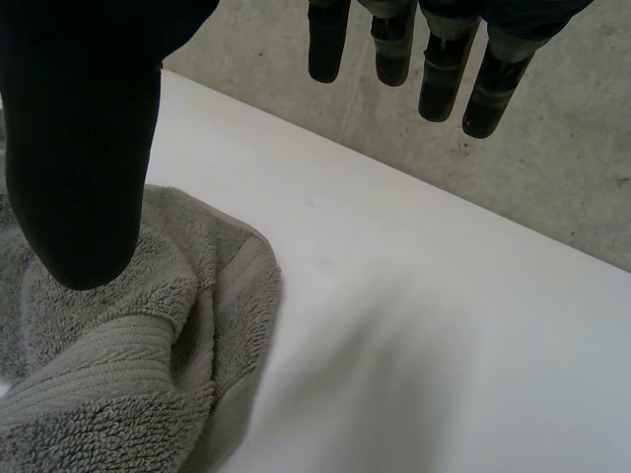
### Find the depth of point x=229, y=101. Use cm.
~78.5 centimetres

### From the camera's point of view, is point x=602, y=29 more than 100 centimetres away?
no

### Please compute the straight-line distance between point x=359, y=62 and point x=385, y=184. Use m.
~0.220 metres

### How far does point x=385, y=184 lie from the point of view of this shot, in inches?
~23.1 inches

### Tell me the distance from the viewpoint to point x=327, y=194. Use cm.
~49.9 centimetres

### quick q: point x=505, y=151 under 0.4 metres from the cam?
no

